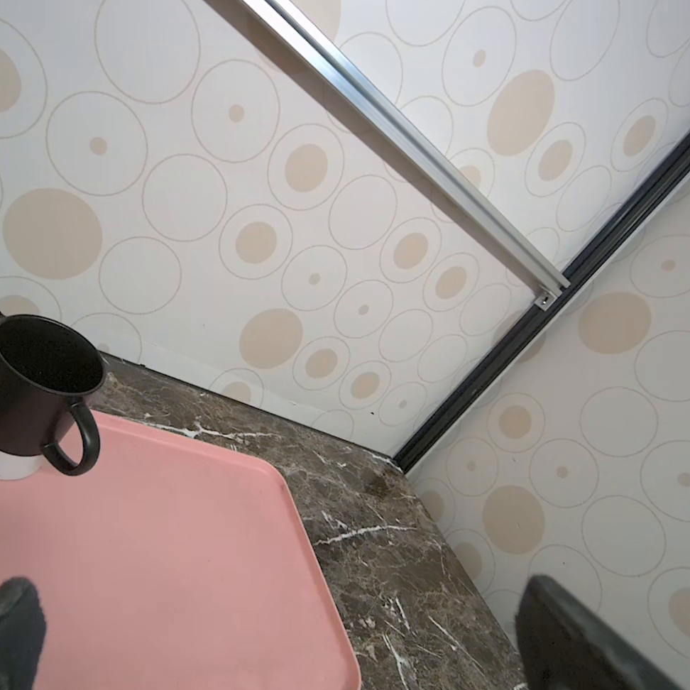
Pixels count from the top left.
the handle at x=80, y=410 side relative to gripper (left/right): Left.
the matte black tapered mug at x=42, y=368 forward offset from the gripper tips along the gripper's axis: 29 centimeters.
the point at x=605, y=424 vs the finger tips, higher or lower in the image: Higher.
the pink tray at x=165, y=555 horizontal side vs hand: Left.
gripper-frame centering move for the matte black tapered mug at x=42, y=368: Left 20 centimeters; down 12 centimeters.
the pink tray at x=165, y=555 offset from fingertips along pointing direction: 24 centimeters.
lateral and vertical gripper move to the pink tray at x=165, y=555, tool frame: Left 10 centimeters; down 27 centimeters.
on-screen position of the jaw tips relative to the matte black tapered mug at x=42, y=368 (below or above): Below.
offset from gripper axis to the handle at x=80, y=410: Left 15 centimeters; down 12 centimeters.
